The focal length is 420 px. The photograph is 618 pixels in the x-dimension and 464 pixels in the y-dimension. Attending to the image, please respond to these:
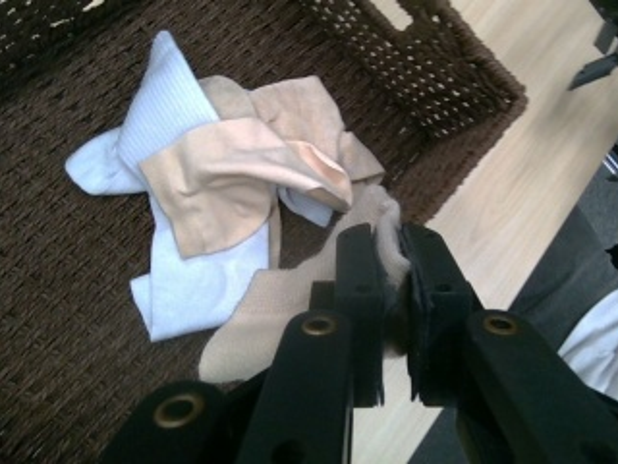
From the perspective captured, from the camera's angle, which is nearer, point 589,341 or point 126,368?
point 126,368

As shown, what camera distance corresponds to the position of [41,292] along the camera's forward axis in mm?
287

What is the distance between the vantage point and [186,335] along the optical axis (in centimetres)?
30.4

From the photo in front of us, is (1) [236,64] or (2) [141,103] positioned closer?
(2) [141,103]

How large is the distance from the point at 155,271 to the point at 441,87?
243mm

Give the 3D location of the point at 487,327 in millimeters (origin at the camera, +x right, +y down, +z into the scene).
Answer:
(30, 16, 69)

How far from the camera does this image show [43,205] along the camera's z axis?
0.293 meters

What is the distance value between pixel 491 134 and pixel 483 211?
148mm

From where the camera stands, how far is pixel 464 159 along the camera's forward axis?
0.853 ft

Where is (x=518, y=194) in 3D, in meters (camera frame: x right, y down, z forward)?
(0.210, -0.038, 0.401)

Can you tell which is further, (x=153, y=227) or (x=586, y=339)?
(x=586, y=339)

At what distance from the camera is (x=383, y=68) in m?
0.338

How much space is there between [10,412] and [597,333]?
0.543 metres

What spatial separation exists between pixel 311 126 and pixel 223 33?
4.13 inches

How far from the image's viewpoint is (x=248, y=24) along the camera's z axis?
341 mm

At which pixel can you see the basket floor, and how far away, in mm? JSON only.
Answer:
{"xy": [24, 290], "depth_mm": 285}

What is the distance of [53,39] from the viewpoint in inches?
11.96

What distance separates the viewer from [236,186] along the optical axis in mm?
283
